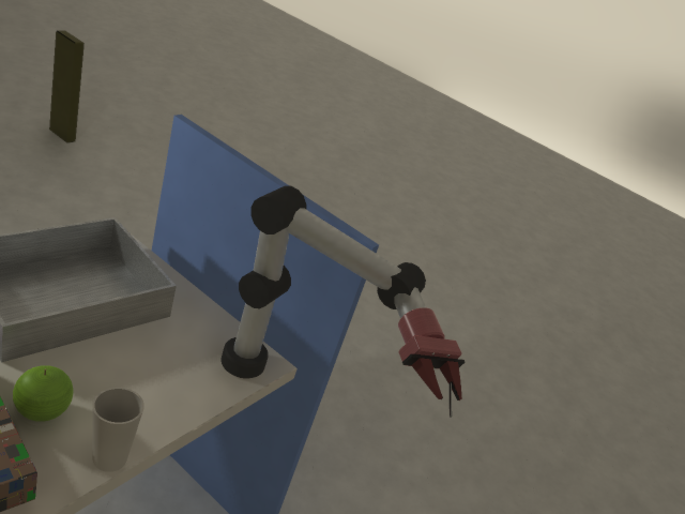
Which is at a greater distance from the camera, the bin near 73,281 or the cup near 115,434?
the bin

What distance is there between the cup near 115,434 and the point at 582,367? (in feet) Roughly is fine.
7 ft

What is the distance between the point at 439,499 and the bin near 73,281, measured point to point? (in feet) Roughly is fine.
4 ft

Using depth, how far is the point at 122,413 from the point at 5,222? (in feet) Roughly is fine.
6 ft

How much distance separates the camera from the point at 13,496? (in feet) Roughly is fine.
3 ft

